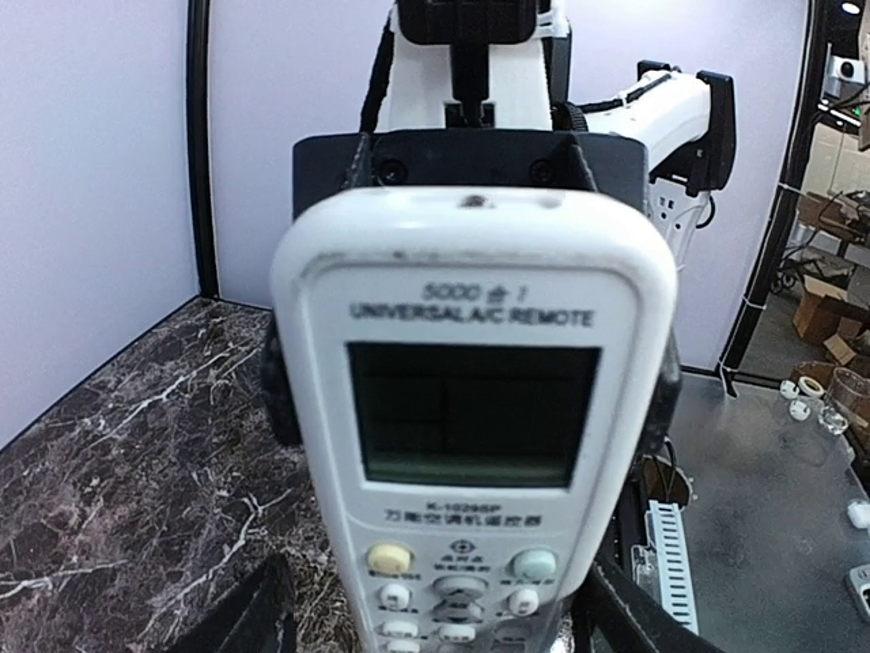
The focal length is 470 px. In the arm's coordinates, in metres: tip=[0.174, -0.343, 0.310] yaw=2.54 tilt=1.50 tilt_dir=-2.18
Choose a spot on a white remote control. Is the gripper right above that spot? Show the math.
White remote control: at (472, 333)
Spot straight below the gripper: (435, 575)
Error right in the image ~ -0.002 m
Error up in the image ~ -0.011 m (as if seen from straight overhead; perspective puts the point's pixel above the landing spot)
Image right, in the arm's axes = (cos(yaw), sin(yaw)) = (cos(2.54), sin(2.54)) = (-0.824, 0.566)
Image up, in the arm's axes = (-sin(yaw), cos(yaw)) = (-0.566, -0.824)
Move = error right * image right + error up * image up = -0.002 * (-0.824, 0.566) + (-0.011) * (-0.566, -0.824) = (0.008, 0.008) m
New position = tip + move = (0.174, -0.343) + (0.008, 0.008) = (0.182, -0.335) m
Length of the move = sqrt(0.008**2 + 0.008**2) = 0.011 m
Lined up (within 0.02 m)? 0.011 < 0.02, so yes
